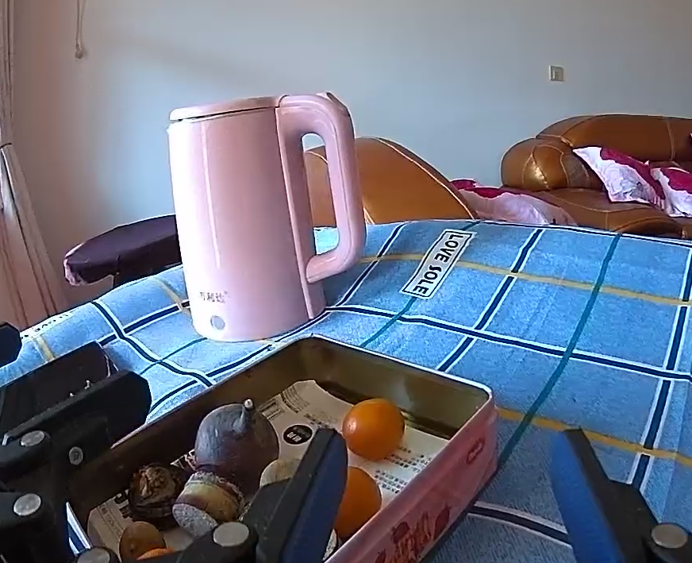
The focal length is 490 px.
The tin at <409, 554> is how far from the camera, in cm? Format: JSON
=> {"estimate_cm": 18.8}
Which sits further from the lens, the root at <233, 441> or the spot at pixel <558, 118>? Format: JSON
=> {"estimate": "spot at pixel <558, 118>"}
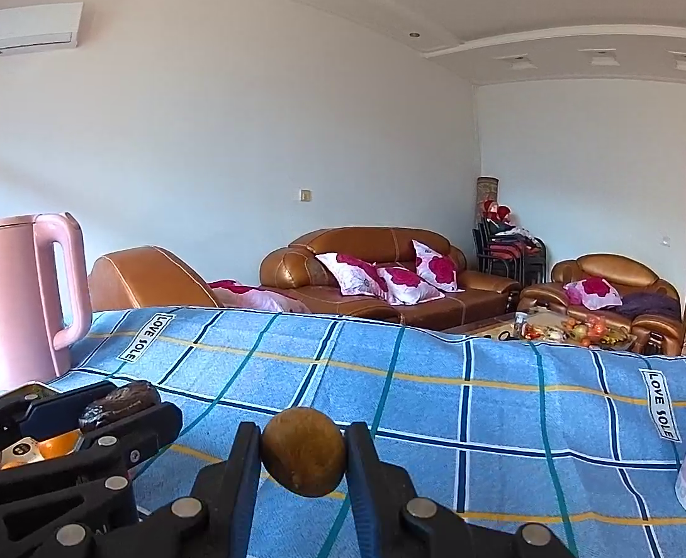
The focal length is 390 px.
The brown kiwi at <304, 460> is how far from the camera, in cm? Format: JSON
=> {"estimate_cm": 10.0}
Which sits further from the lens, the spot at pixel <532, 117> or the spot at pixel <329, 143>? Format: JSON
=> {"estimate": "spot at pixel <532, 117>"}
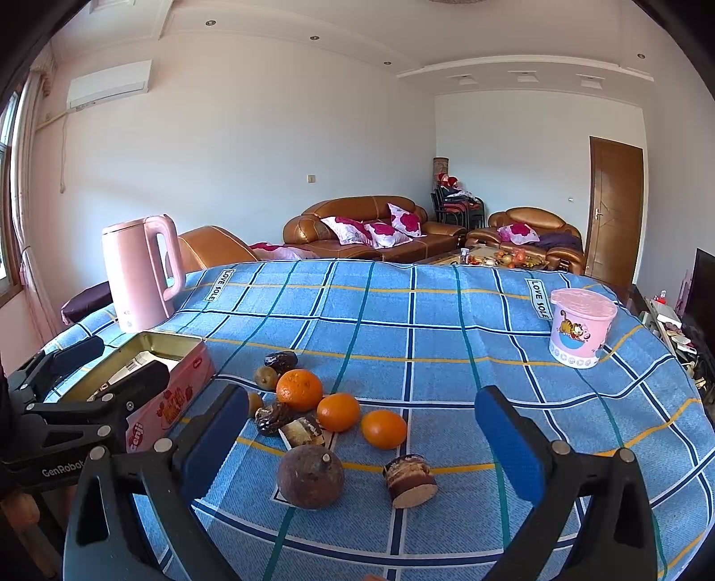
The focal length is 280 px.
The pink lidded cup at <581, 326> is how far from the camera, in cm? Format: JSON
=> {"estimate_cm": 25.9}
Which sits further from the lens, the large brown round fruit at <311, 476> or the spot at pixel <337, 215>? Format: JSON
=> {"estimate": "spot at pixel <337, 215>"}
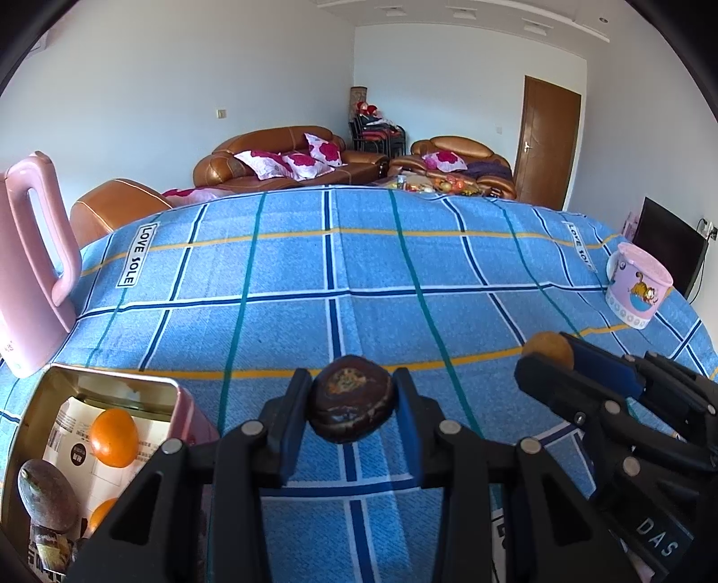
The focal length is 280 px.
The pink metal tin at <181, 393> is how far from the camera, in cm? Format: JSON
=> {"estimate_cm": 10.8}
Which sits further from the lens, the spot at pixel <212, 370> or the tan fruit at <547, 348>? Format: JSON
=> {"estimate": "spot at pixel <212, 370>"}
